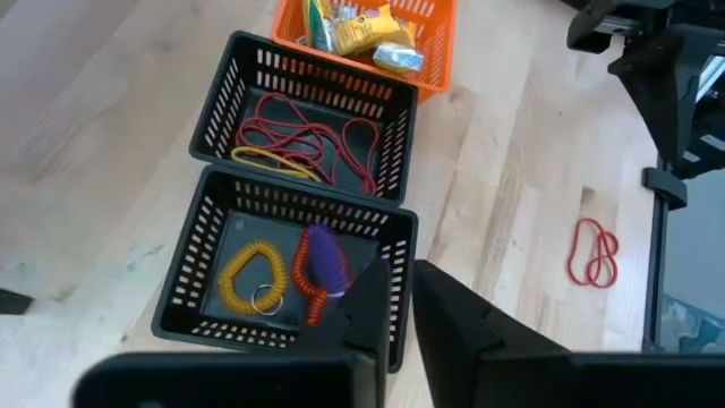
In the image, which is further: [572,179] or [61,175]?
[572,179]

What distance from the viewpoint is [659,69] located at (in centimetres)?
23.0

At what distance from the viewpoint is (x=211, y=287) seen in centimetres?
27.0

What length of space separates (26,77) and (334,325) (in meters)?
0.36

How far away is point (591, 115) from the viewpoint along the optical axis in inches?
16.69

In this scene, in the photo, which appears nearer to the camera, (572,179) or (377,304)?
(377,304)

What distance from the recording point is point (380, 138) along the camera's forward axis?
1.122 ft

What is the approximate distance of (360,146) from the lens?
0.34 m

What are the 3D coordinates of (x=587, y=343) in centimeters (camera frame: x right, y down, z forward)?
(20.5, 12.6, 33.6)

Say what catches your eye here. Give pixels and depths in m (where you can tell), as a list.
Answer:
- yellow coil ring (252, 281)
- purple coil ring (323, 260)
- orange basket (436, 51): 0.339 m

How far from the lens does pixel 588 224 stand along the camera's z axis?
376 millimetres

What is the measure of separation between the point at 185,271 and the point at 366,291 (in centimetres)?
19.4

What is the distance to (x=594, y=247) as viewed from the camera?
37.0cm

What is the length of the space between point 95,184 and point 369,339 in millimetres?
300

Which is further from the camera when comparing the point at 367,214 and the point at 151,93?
the point at 151,93

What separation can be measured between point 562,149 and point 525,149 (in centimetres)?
4.8

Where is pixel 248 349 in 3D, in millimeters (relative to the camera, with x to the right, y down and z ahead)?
(-69, 84, 217)

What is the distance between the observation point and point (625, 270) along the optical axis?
371 millimetres
